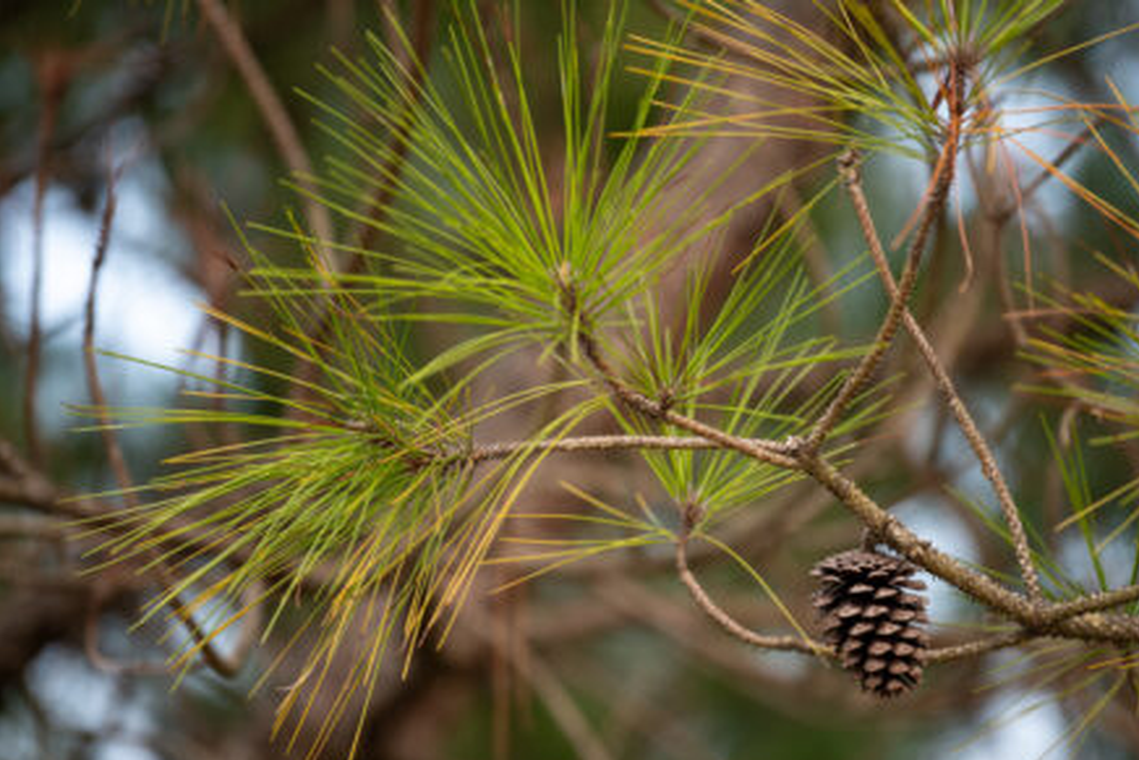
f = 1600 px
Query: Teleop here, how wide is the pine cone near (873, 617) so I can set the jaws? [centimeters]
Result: 4.0
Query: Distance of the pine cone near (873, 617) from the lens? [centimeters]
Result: 58.3
